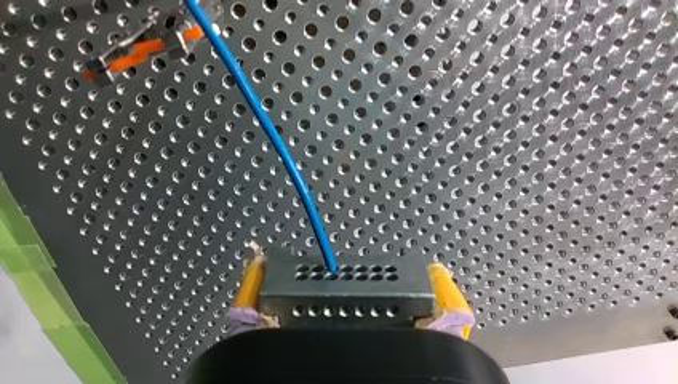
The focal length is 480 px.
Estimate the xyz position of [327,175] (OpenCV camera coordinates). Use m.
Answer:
(-0.010, -0.022, 0.356)

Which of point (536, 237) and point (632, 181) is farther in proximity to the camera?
point (536, 237)

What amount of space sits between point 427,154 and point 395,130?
1.19 inches

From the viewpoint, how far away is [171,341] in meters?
0.450

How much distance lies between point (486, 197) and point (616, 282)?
6.21 inches

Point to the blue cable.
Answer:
[269,130]

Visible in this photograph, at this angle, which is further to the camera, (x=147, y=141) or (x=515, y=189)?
(x=515, y=189)

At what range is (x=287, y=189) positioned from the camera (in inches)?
14.27

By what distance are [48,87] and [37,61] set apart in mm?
17

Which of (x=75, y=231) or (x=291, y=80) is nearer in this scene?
(x=291, y=80)

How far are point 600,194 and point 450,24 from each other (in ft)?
0.599

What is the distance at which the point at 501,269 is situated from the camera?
0.412 meters

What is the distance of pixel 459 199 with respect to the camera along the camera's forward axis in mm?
371

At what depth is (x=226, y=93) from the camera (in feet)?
1.051

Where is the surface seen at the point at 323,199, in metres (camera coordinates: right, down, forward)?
(-0.013, -0.005, 0.371)

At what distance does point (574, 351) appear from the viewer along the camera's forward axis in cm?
47.3

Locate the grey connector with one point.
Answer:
(347,298)

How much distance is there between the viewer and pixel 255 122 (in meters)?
0.334

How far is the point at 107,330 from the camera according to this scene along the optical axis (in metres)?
0.440
